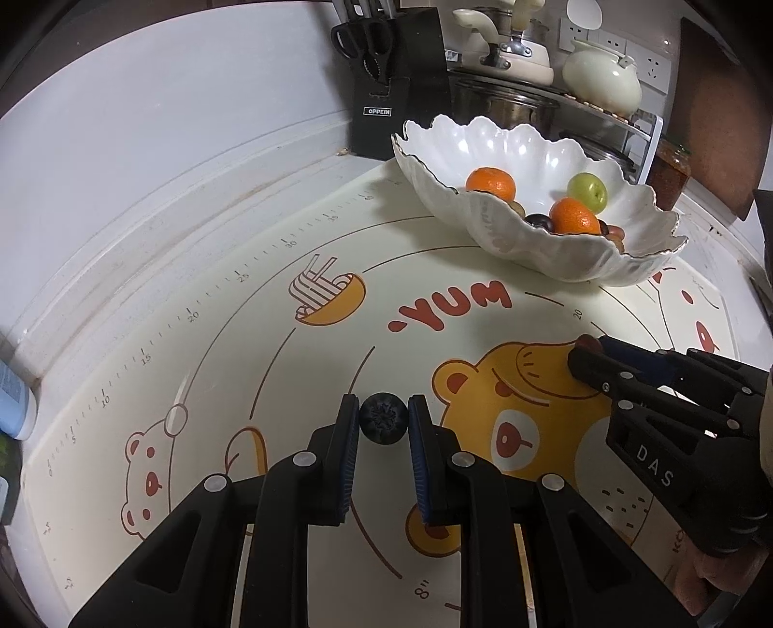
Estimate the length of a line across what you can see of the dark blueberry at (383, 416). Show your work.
Actual span ~ 2.2 cm
Edge pixels: (383, 392), (383, 445)
Apparent span = 445 - 392 = 53 px
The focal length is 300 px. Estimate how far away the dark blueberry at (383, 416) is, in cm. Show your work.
Distance from the camera = focal length * actual span / apparent span = 300 * 2.2 / 53 = 12.5 cm
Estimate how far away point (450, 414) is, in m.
0.142
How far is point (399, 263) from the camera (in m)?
0.214
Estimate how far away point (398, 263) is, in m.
0.215
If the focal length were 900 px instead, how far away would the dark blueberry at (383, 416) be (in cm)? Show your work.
Distance from the camera = focal length * actual span / apparent span = 900 * 2.2 / 53 = 37.4 cm
